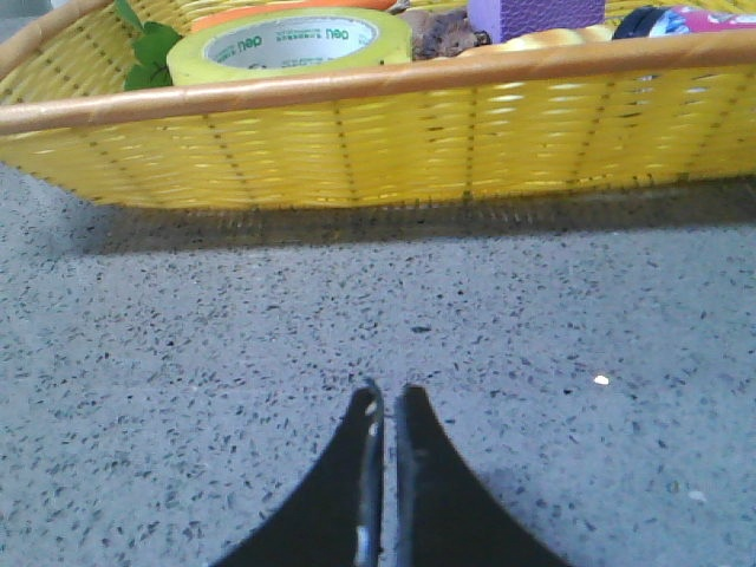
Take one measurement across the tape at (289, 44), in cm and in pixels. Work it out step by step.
Real size ≈ 11.3 cm
Opposite edges: (166, 56), (410, 28)
Apparent size = √((410 − 166)² + (56 − 28)²) = 246 px
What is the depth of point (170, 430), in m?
0.171
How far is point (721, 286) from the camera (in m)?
0.199
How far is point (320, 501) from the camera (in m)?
0.074
